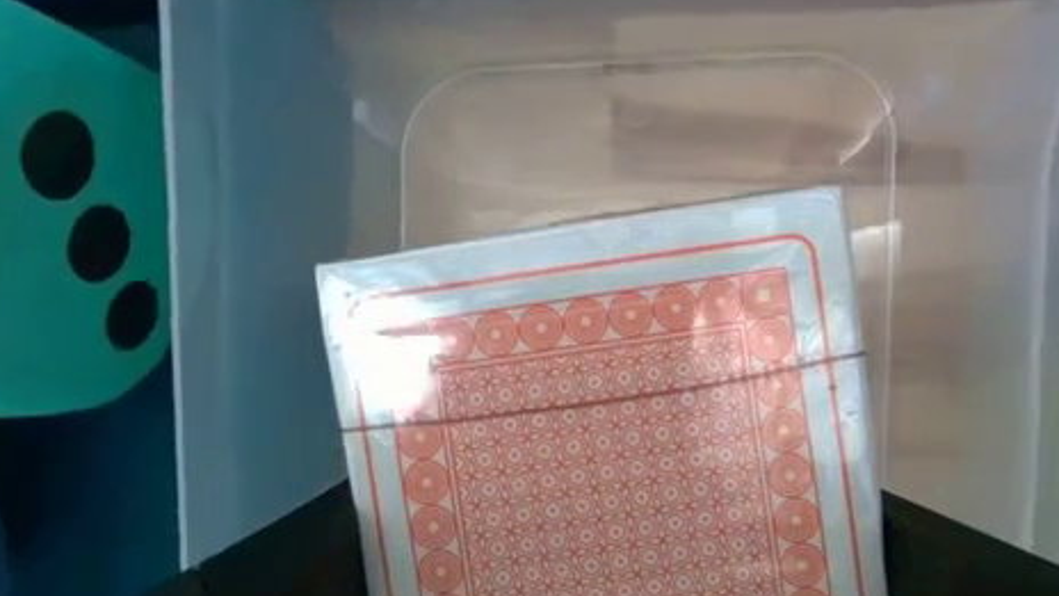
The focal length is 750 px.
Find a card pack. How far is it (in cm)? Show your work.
Location: (605, 496)
Edges: (367, 560), (877, 487)
Size in the image = √((877 - 367)² + (560 - 487)²) = 515 px
Actual size ≈ 6.4 cm
Distance = focal length · actual size / size in the image = 750 · 6.4 / 515 = 9.3 cm
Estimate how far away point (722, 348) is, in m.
0.09
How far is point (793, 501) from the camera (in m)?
0.09
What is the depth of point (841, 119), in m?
0.17
